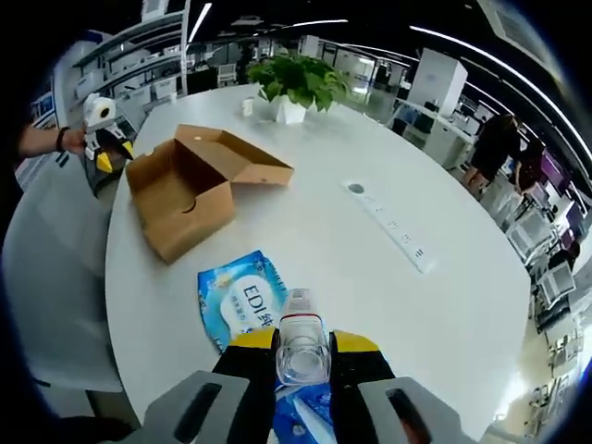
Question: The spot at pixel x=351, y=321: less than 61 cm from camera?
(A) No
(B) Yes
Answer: B

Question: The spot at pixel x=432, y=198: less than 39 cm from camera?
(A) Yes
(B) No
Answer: B

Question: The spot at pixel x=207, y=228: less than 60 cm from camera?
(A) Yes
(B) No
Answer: A

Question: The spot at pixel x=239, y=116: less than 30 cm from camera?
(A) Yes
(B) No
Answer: B

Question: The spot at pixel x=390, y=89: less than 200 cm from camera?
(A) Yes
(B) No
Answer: B

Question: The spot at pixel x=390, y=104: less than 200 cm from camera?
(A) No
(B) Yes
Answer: A

